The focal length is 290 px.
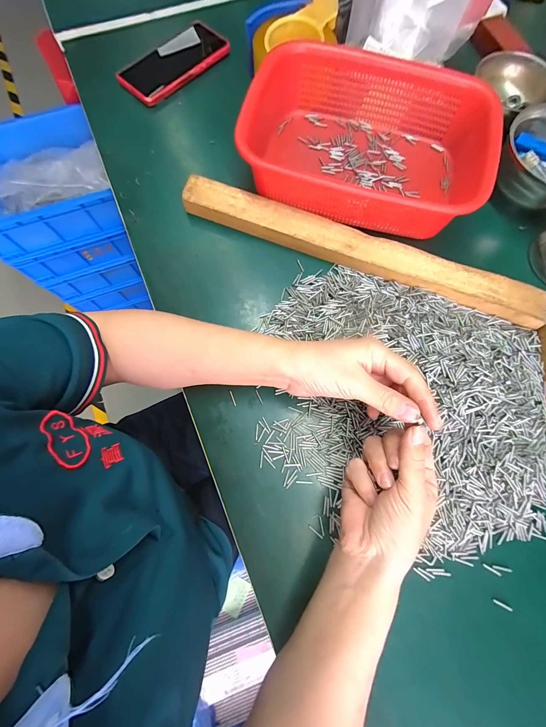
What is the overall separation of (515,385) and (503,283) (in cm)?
12.0

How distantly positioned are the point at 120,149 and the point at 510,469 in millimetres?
622

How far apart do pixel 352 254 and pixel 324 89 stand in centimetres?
24.4

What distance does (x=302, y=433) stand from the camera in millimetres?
311

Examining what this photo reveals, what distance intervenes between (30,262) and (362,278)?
2.806 feet

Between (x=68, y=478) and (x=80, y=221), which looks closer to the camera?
(x=68, y=478)

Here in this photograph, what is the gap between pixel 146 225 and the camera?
0.391 m

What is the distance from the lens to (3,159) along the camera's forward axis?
2.649 ft

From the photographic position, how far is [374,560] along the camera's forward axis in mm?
212

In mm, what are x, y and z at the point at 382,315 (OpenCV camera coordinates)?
(126, -54, 330)

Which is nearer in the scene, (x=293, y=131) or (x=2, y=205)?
(x=293, y=131)

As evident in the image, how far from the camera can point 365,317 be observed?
1.067 ft

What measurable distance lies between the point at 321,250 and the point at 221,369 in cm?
19.6

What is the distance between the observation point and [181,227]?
15.43 inches

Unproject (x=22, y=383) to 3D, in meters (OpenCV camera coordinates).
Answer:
(-0.185, 0.016, 0.223)

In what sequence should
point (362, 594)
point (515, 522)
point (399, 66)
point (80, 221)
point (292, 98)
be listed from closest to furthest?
point (362, 594) < point (515, 522) < point (399, 66) < point (292, 98) < point (80, 221)

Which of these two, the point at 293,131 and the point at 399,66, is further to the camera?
the point at 293,131

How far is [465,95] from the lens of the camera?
1.161 ft

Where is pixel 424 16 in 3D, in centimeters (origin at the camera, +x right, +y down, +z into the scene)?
(19.9, -45.0, 38.4)

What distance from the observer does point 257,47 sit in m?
0.439

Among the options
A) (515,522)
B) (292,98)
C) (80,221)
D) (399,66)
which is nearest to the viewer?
(515,522)

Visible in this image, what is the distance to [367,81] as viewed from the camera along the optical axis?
37.3cm

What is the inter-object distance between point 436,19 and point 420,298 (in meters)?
0.378
